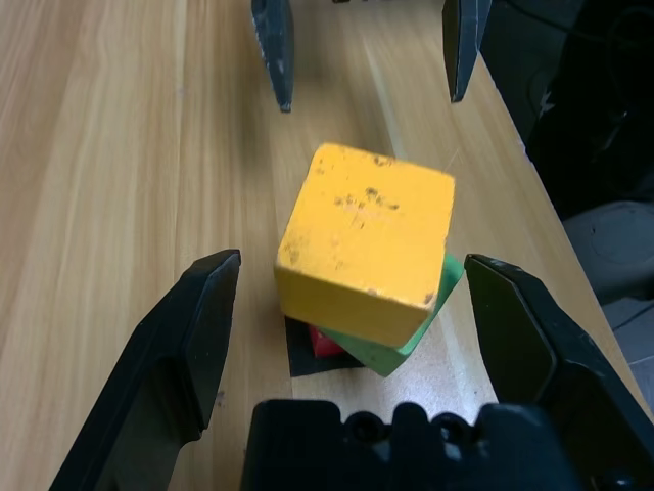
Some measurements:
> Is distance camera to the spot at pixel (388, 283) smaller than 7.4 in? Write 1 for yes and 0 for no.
1
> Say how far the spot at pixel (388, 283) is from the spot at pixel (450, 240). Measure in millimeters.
roughly 153 mm
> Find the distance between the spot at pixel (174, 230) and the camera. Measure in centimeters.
roughly 22 cm
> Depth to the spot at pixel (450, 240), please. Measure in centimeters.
roughly 23 cm
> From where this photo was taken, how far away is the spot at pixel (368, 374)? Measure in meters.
roughly 0.19 m
